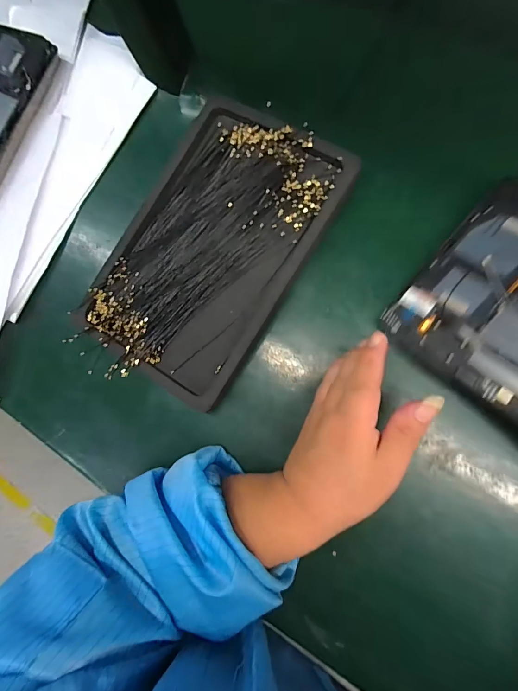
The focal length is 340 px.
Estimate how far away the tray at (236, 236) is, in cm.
30.0
